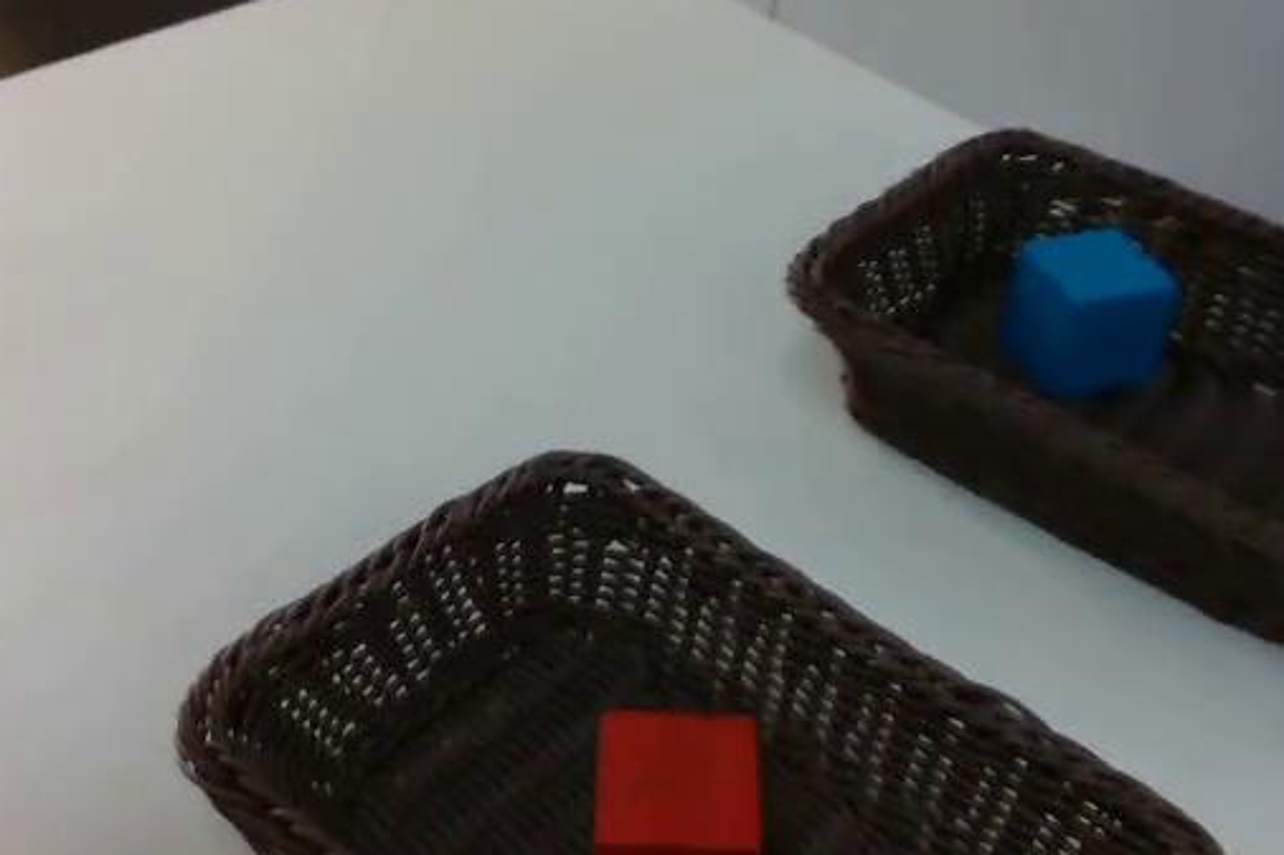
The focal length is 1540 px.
### Which way, left or right in the camera's view, would the red cube at (x=678, y=772) move if kicked on the side turned away from the blue cube at (x=1089, y=315)?
Right.

### Pushing the red cube at (x=678, y=772) over toward the blue cube at (x=1089, y=315): left or right, camera view?
Right.

